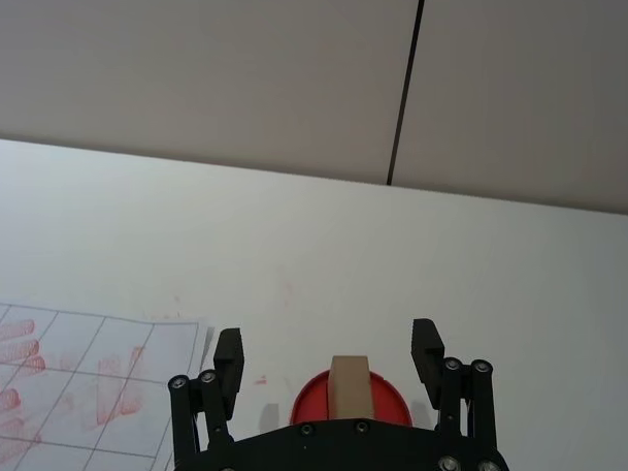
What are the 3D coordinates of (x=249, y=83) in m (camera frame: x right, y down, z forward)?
(-0.056, -0.132, 0.351)

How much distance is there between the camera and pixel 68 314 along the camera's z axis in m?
0.273

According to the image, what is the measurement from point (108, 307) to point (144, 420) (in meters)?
0.090

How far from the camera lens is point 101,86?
374mm

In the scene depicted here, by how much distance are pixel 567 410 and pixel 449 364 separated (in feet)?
0.500

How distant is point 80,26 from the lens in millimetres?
338

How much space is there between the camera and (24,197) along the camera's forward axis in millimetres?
354

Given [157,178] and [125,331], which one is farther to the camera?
[157,178]

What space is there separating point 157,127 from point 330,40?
0.625 feet

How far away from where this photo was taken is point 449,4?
0.937 ft

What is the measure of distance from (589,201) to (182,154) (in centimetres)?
39.8

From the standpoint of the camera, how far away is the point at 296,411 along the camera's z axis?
8.91 inches

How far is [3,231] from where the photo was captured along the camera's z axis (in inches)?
12.76

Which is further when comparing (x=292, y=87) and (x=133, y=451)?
(x=292, y=87)

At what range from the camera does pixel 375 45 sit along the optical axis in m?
0.313

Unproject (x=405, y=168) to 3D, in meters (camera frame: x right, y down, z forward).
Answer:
(0.087, -0.063, 0.385)

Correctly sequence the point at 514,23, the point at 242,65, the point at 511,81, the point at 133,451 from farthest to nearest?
the point at 242,65, the point at 511,81, the point at 514,23, the point at 133,451

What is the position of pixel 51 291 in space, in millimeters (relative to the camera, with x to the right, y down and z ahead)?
(-186, 40, 286)

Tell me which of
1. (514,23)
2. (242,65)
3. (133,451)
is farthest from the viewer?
(242,65)

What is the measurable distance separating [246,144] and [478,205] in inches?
8.89

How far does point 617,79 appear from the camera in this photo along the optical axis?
0.301 meters

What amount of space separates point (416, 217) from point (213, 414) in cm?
26.6

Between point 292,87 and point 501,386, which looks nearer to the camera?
point 501,386
